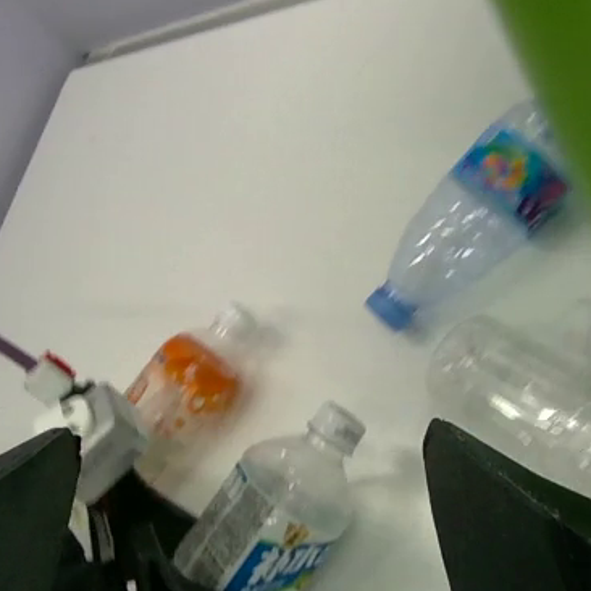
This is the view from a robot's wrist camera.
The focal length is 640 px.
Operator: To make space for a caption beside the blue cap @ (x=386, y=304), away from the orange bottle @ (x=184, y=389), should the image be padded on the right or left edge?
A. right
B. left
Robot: A
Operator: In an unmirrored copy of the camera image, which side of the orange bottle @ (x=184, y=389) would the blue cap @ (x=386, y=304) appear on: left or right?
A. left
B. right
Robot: B
